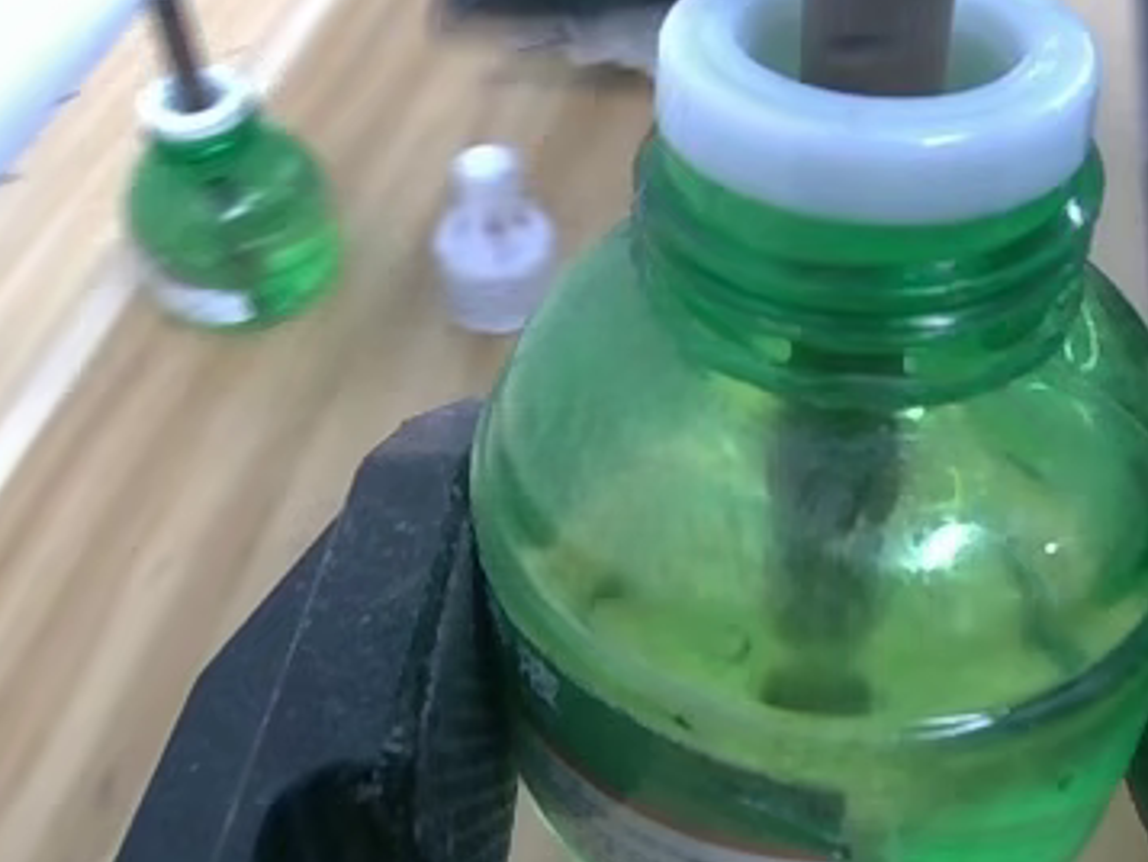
Q: Suppose the translucent green bottle @ (828, 596) got nudged directly toward the small white cap @ (493, 229). Would it move to the right or left in the image?
A: left
Q: Suppose a depth sensor's output is colored so far things are bright and near things are dark. Which of the translucent green bottle @ (828, 596) or the small white cap @ (493, 229) shows up darker?
A: the translucent green bottle
Q: If the small white cap @ (493, 229) and the translucent green bottle @ (828, 596) traded places, would the translucent green bottle @ (828, 596) end up to the right or left of the small white cap @ (493, 229)?
A: left
Q: If objects were handed over in order from the top of the image to the bottom, which of the translucent green bottle @ (828, 596) or the small white cap @ (493, 229) would be handed over first?
A: the small white cap
